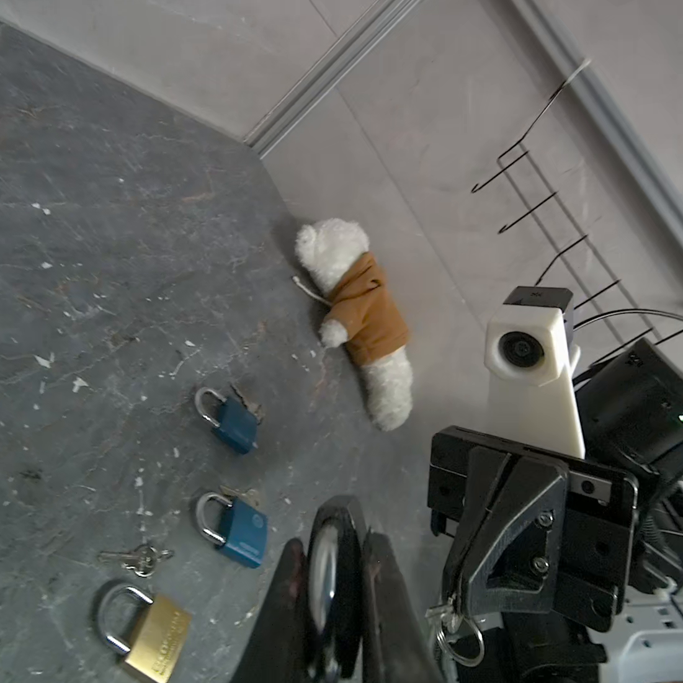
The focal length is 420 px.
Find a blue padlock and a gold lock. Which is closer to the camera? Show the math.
Blue padlock: at (238, 540), depth ≈ 30.1 cm
Gold lock: at (151, 651), depth ≈ 22.6 cm
Comparison: 22.6 < 30.1
Answer: gold lock
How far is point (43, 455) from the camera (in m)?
0.237
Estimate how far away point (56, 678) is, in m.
0.196
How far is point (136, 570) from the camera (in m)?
0.247
